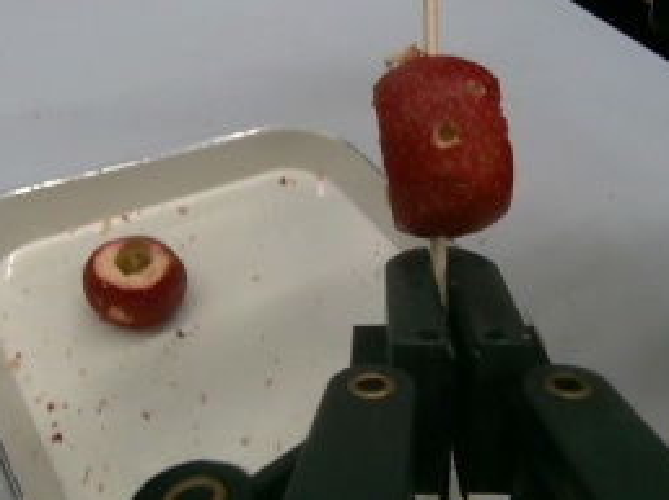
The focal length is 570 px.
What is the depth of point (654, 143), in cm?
33.9
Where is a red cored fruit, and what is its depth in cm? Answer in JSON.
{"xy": [136, 273], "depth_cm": 17.0}
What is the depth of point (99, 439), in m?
0.150
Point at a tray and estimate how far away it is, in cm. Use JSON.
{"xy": [110, 402], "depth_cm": 15.7}
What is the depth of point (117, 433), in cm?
15.2
